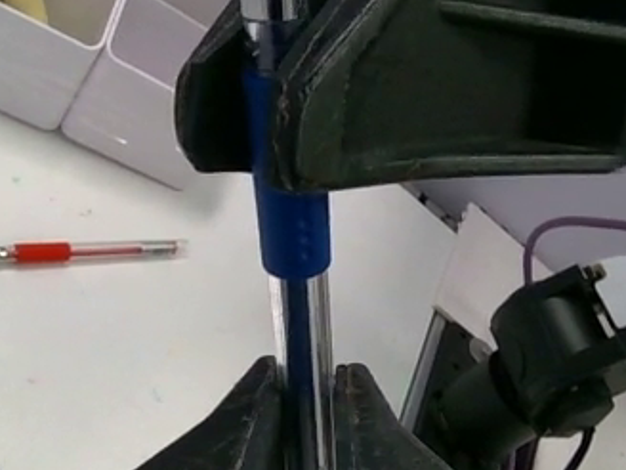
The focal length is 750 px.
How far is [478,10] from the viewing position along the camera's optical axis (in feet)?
0.367

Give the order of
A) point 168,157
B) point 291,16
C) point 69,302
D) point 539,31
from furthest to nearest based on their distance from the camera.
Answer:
point 168,157 → point 69,302 → point 539,31 → point 291,16

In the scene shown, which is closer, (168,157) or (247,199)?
(168,157)

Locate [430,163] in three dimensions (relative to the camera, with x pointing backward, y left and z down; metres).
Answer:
(-0.112, -0.018, -0.011)

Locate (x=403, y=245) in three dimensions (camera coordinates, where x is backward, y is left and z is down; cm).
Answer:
(-64.2, -7.8, 1.0)

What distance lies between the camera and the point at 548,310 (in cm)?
43.7

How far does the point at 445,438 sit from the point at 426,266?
186 mm

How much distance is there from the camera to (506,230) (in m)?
0.764

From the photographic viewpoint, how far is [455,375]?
21.78 inches

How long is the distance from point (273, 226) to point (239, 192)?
1.495 feet

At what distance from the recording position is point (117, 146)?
48.1 centimetres

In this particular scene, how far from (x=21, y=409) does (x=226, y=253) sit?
18.7 cm

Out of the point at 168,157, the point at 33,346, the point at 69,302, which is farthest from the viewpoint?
the point at 168,157

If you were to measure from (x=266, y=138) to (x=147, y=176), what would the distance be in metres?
0.421

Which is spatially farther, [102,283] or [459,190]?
[459,190]

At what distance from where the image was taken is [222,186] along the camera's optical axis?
54.5 cm

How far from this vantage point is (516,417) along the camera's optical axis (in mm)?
465

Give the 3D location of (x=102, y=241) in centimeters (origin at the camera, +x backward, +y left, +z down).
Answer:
(-44.5, 12.4, 0.5)

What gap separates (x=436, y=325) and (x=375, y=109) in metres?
0.508

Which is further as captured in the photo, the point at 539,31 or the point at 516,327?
the point at 516,327

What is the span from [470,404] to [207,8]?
1.035ft

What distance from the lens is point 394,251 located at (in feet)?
2.056

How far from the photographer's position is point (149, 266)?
454mm
